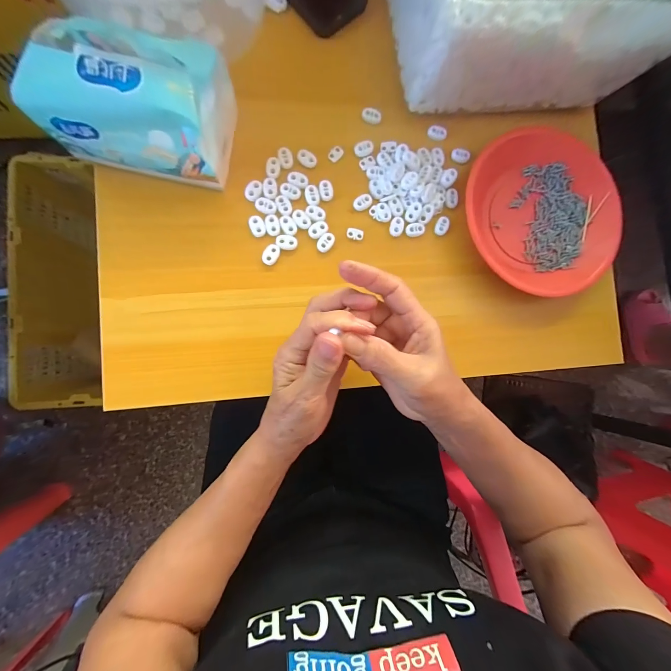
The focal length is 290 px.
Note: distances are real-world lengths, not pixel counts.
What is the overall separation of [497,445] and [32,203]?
0.874 meters

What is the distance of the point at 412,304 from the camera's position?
0.223 meters

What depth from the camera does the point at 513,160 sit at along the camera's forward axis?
34.2cm

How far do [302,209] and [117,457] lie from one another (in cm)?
83.5

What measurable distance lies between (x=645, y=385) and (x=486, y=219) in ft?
3.599

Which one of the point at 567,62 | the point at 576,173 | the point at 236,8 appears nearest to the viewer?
the point at 567,62

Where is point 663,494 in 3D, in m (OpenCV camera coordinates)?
(0.971, 0.470, 0.854)

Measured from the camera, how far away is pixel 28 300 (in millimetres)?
551

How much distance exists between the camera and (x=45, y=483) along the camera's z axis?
75.6cm

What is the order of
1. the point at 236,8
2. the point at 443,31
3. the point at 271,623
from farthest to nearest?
the point at 236,8, the point at 443,31, the point at 271,623

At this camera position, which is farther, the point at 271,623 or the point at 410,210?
the point at 410,210

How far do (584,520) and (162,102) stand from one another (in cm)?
53.2

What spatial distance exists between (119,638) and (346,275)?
0.327 metres

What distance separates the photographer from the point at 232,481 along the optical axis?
253mm

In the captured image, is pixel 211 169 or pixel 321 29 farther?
pixel 321 29

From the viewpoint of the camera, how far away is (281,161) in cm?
31.4

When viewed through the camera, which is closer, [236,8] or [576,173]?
[236,8]

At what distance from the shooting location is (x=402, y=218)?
12.97 inches

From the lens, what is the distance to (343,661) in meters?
0.189

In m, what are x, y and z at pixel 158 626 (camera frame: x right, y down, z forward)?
(-0.138, 0.228, 0.226)

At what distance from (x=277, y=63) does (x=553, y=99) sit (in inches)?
12.74

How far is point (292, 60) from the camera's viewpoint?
13.22 inches

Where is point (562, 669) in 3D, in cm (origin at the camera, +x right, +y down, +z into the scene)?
(13.8, 20.3, 17.5)
